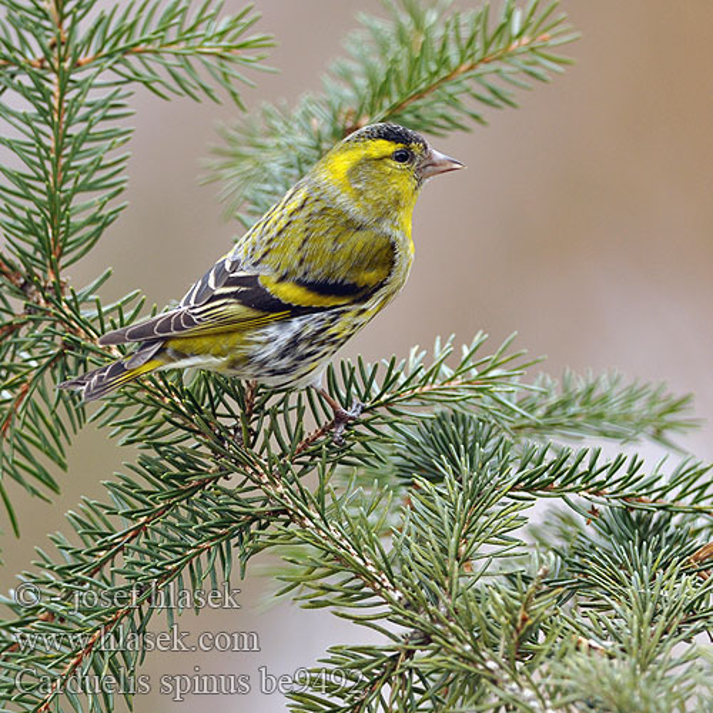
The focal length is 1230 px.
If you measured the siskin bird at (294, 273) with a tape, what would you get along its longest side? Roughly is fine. roughly 115 mm
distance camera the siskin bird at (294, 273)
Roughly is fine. roughly 325 mm
